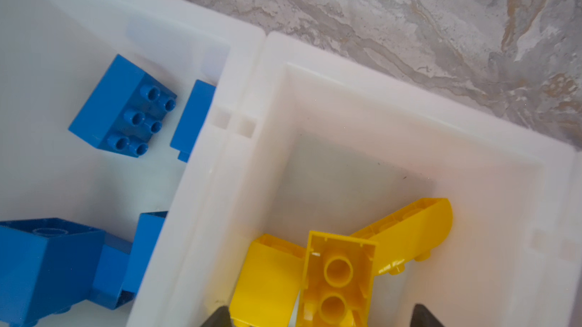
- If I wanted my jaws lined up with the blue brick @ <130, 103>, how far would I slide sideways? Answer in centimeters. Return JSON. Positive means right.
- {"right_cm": -10.6}
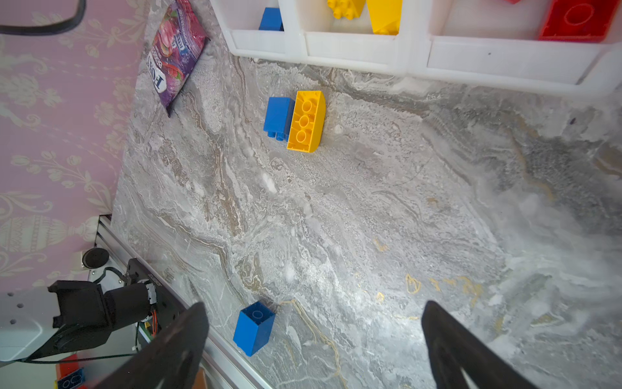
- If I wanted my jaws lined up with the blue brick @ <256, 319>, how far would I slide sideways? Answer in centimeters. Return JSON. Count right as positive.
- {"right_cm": -6.9}
